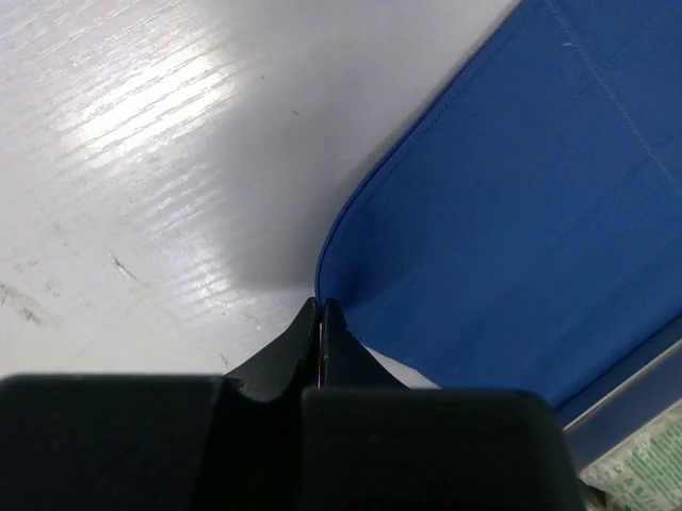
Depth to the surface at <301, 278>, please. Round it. 16 cm
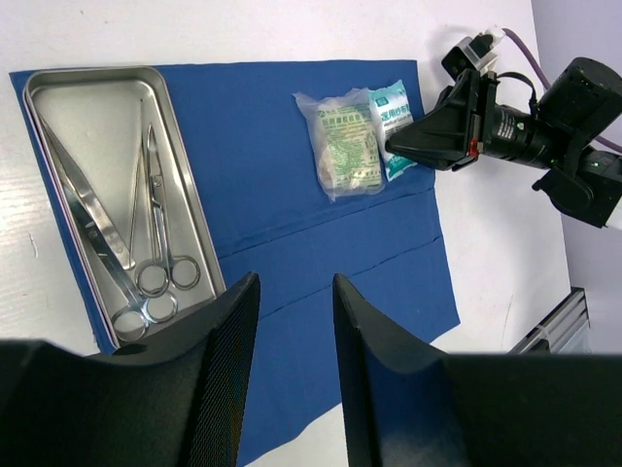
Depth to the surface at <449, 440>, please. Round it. 4 cm
